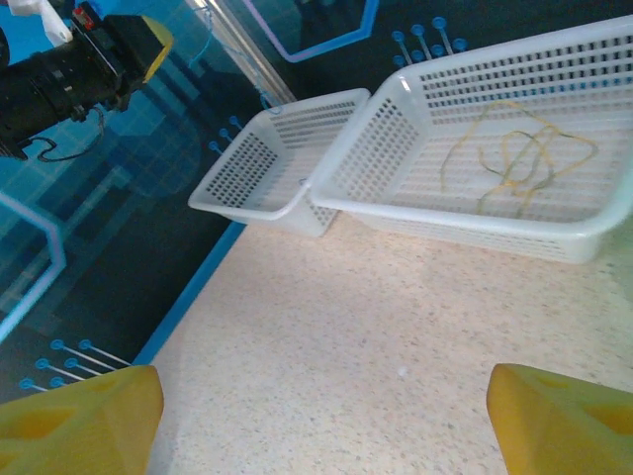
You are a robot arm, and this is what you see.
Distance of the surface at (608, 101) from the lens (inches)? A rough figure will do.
17
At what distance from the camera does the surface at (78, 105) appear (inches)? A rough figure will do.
14
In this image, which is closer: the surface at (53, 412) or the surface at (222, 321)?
surface at (53, 412)
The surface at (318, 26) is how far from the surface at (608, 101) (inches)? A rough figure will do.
18
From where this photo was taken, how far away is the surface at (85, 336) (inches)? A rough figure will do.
27
